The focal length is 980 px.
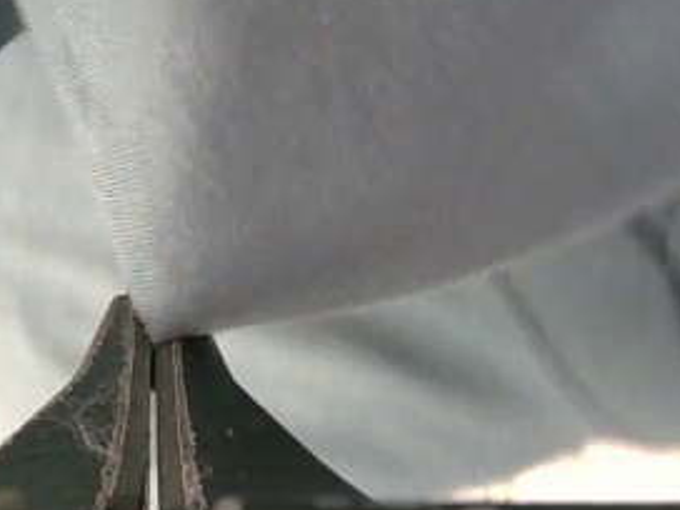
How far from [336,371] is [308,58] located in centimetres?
11.1

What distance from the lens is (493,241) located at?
5.25 inches

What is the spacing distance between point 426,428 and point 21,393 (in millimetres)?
147

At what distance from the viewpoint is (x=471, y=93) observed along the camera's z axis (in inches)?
5.01

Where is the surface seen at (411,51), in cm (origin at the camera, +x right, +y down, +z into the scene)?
(0.9, -2.6, 12.5)

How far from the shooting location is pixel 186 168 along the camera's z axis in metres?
0.121

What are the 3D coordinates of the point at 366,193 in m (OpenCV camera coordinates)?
(0.003, -0.008, 0.126)

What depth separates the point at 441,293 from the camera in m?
0.189

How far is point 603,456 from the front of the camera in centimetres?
20.3

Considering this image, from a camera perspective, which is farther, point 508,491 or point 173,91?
point 508,491

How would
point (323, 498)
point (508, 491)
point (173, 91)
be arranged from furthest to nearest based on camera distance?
point (508, 491) > point (173, 91) > point (323, 498)

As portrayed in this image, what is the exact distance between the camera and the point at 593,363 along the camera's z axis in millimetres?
177

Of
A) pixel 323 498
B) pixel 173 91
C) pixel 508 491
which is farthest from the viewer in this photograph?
pixel 508 491

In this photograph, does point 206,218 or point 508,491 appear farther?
point 508,491

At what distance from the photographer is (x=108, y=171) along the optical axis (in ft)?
0.401

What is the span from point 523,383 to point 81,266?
114mm

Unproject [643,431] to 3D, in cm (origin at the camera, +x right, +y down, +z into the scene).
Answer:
(5.1, 3.0, 18.0)

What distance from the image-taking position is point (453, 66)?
0.126 meters

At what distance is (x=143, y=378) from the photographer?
11.0 centimetres

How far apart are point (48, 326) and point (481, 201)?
0.577 feet

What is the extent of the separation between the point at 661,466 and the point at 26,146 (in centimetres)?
15.1

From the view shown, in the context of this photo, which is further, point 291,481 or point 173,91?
point 173,91
